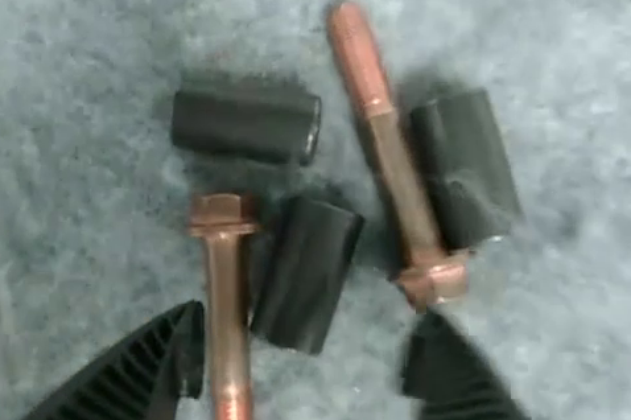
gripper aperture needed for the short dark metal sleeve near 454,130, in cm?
1.8 centimeters.
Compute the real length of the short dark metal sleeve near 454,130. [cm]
3.2 centimeters.
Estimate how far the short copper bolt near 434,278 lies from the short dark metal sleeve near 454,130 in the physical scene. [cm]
3.3 centimeters.
